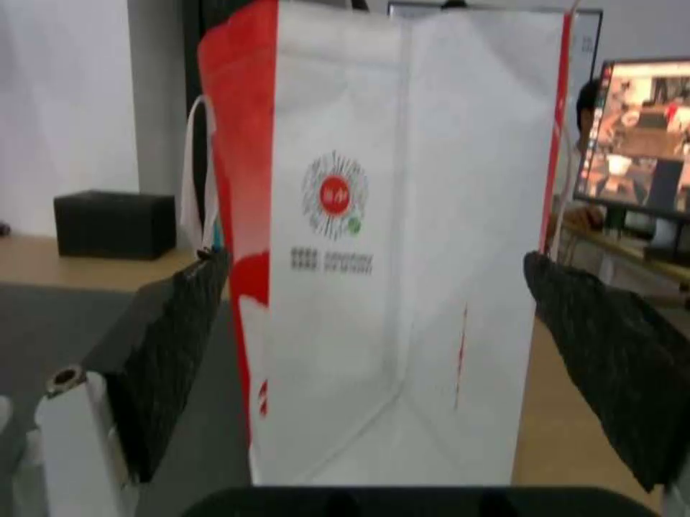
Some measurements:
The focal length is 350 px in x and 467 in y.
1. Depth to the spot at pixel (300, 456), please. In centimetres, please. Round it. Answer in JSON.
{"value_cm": 26}
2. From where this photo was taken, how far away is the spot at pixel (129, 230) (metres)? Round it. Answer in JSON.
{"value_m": 0.74}
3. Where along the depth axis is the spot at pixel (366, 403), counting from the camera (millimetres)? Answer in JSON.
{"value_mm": 254}
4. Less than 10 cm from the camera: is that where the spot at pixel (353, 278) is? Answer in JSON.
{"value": false}
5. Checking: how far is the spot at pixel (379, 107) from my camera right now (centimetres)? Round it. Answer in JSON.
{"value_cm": 24}
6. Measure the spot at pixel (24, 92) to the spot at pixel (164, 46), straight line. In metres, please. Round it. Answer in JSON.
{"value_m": 0.32}
